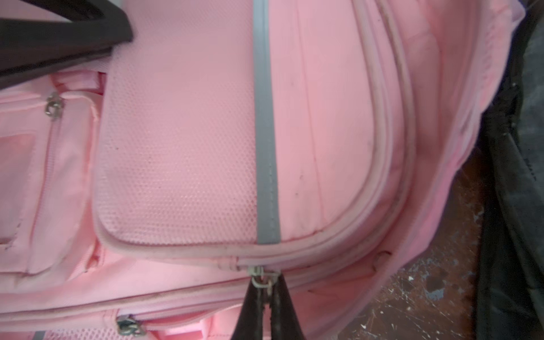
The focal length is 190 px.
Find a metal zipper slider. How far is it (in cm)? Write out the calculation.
Position in the image: (55, 102)
Edges: (51, 118), (57, 93)
Size in the image = √((57 - 51)² + (118 - 93)²) = 26 px
True size ≈ 1.6 cm
Distance from the camera = focal length × true size / size in the image = 190 × 1.6 / 26 = 11.7 cm
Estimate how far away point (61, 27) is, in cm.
8.4
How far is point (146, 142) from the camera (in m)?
0.10
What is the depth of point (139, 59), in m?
0.11
